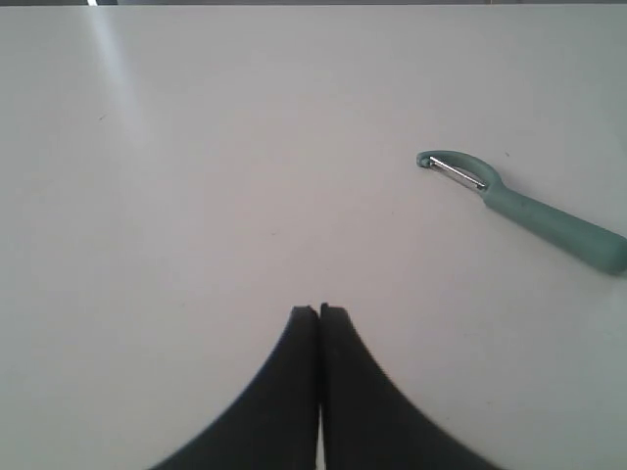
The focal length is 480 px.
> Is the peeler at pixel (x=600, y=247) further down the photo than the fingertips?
no
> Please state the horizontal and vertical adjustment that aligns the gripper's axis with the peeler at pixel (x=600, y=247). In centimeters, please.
16.8 to the right; 4.8 down
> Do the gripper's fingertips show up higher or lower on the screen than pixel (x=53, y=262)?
lower
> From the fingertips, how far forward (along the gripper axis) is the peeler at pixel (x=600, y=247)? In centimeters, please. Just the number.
16.1
